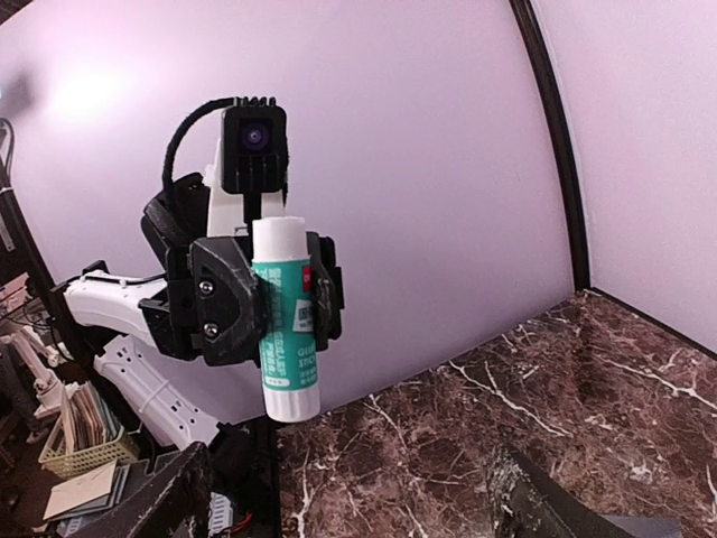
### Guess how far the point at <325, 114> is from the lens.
I'd estimate 57.9 centimeters.

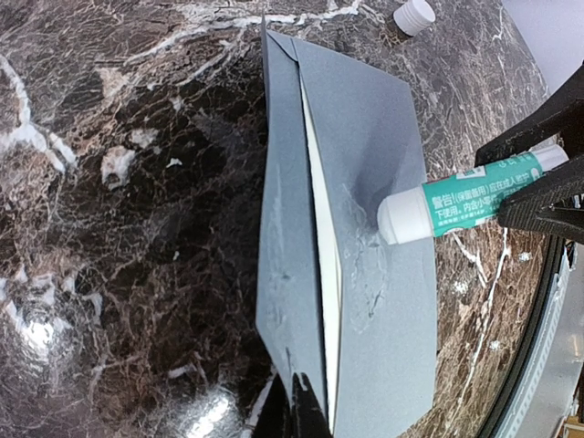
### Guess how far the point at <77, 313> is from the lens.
I'd estimate 9.3 centimeters.

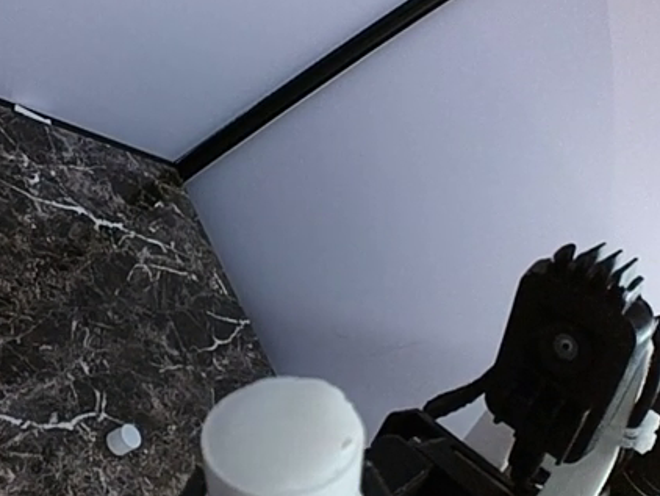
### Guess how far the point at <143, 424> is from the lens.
I'd estimate 49.3 centimeters.

